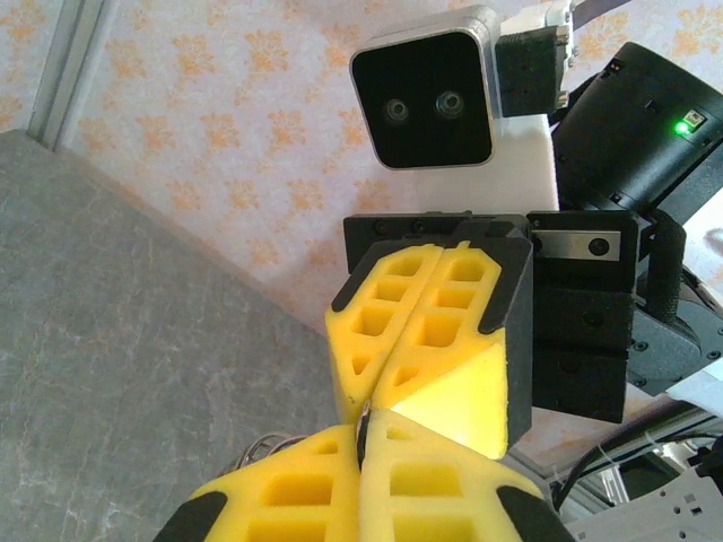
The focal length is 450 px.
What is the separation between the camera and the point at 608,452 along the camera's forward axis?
2.467 feet

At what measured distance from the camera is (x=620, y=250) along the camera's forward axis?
0.459 feet

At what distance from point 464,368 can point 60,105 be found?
2.261 feet

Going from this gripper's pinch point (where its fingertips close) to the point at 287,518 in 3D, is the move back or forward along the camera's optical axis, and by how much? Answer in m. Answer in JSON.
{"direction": "back", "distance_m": 0.036}

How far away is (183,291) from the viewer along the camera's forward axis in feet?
1.925

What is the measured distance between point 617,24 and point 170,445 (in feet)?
2.094

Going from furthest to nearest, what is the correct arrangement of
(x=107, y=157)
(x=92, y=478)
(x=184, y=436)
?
(x=107, y=157)
(x=184, y=436)
(x=92, y=478)

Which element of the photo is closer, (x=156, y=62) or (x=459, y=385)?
(x=459, y=385)

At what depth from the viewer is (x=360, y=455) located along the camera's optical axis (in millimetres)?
74

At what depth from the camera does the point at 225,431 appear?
1.631ft

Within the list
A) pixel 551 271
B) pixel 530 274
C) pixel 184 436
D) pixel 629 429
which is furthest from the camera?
pixel 629 429

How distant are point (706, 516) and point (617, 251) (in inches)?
14.54

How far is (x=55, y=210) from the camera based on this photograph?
0.541 metres

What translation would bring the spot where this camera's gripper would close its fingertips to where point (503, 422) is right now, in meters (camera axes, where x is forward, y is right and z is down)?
(0.014, 0.035, 0.002)

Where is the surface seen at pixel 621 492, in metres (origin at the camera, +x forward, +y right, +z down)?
(0.709, 0.428, 0.356)

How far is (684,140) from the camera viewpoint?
181 mm

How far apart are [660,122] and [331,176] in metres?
0.461

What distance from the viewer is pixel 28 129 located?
600 millimetres

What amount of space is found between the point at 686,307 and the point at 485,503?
21.0cm

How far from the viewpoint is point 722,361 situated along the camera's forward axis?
0.757 feet

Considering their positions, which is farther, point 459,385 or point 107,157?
point 107,157

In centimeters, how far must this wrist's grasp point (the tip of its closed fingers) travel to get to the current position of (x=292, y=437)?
49.0

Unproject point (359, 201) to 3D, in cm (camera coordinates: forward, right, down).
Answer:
(62.0, 0.5, -9.8)

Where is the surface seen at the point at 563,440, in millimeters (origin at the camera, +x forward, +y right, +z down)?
(791, 372, 303)

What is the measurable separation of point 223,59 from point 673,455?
2.903 feet

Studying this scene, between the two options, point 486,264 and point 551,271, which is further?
point 551,271

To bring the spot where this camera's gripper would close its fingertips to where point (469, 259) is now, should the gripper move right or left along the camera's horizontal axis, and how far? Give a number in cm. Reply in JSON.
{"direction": "right", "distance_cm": 3.1}
